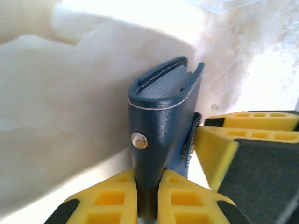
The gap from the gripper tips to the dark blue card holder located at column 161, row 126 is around 0.041 metres.
